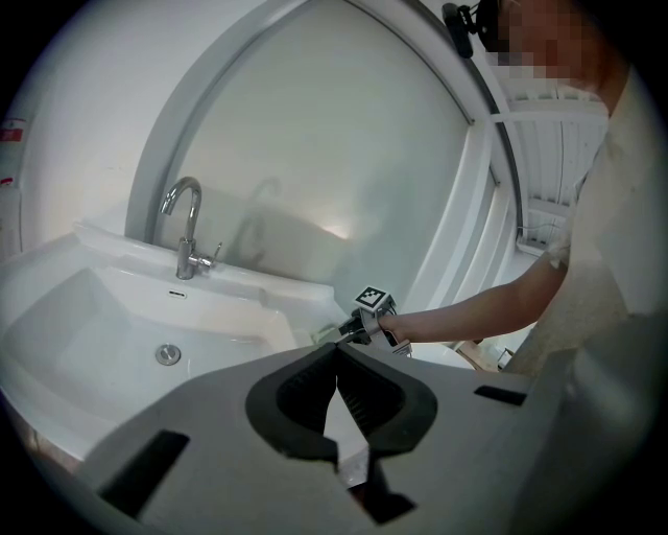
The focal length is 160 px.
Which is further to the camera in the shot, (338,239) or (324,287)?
(338,239)

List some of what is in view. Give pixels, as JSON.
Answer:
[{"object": "drain", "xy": [166, 354]}]

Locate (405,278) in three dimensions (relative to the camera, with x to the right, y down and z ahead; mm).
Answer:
(491, 92, 1046)

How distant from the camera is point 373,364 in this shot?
0.250 feet

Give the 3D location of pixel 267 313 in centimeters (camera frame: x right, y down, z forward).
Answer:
(-19.5, 14.1, 42.4)

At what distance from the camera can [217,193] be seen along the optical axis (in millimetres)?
462

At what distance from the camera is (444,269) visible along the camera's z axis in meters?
1.004

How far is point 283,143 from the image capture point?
19.56 inches

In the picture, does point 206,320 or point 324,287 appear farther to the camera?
point 324,287

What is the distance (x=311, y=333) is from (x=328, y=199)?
531 millimetres

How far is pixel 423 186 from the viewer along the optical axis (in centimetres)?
85.4

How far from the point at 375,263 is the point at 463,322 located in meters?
0.646

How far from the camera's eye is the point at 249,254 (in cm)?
58.2

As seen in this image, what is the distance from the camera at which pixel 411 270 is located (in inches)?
41.33

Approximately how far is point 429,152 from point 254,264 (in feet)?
3.942

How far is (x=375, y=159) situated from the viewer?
2.197 feet

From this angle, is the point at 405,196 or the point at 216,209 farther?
the point at 405,196

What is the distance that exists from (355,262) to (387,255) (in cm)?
22.4
